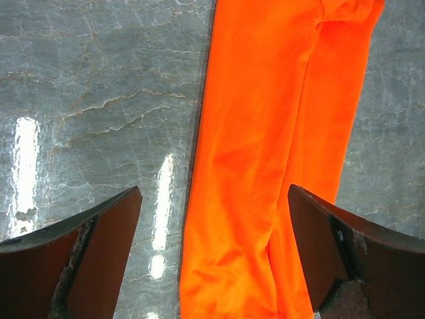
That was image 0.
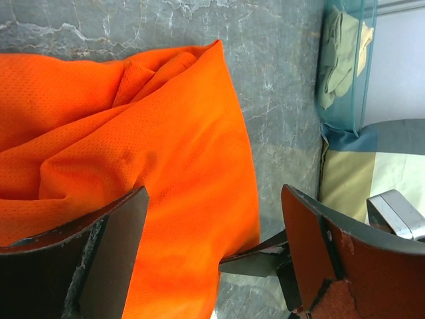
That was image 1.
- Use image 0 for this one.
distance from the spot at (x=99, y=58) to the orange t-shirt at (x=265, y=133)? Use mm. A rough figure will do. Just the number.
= 169
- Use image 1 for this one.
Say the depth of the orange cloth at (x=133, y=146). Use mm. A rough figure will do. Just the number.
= 132
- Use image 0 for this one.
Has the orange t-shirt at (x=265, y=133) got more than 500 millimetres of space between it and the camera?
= No
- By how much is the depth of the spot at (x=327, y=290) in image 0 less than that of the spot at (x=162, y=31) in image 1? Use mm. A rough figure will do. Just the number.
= 82
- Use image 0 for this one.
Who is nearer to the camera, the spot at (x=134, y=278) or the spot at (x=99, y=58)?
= spot at (x=99, y=58)
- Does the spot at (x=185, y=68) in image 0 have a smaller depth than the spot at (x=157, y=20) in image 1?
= No
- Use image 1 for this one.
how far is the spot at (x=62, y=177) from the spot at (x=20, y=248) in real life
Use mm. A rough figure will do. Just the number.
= 47
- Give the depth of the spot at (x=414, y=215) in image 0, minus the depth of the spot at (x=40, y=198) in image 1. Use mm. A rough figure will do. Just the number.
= 354
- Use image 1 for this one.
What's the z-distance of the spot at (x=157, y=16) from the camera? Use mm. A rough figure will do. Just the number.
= 175
